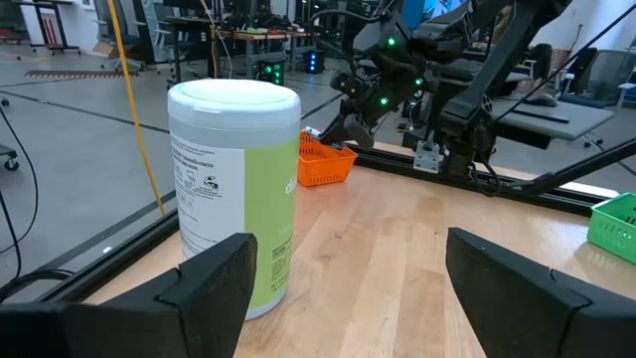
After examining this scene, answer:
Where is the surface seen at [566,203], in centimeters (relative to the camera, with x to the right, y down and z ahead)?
(45.6, 3.9, 59.0)

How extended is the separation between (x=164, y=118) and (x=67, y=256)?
2164mm

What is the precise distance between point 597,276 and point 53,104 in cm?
452.7

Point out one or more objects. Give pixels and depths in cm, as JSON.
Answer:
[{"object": "pale-green canister", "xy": [234, 189], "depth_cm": 24.7}]

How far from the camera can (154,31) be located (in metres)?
4.805

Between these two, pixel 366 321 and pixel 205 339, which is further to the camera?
pixel 366 321

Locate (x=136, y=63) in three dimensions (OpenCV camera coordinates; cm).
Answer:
(-301.7, -195.3, 523.3)

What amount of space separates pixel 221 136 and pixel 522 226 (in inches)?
20.40

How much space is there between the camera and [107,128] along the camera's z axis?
297.3 cm

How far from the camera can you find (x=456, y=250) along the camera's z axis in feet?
0.321

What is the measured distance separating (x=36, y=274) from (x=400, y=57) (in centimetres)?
139.0

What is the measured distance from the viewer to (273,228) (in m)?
0.285

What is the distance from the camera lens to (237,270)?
8.5 cm

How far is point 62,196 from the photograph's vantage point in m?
1.940

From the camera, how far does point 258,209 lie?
26.4cm

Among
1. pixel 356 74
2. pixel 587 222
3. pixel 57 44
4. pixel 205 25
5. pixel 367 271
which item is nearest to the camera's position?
pixel 367 271

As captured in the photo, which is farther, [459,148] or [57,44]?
[57,44]

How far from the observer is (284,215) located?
0.288 meters
